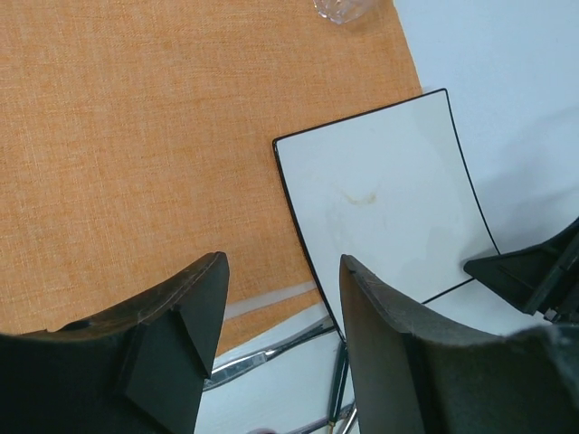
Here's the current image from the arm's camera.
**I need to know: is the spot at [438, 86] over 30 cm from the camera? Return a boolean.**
true

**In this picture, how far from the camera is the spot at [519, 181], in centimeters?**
About 45.0 cm.

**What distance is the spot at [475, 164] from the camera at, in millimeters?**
434 mm, roughly.

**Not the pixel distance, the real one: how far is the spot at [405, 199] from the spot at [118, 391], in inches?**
I'd say 14.7 in.

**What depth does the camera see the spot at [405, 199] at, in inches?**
It's about 15.5 in away.

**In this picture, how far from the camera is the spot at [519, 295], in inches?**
Somewhere near 13.3 in.

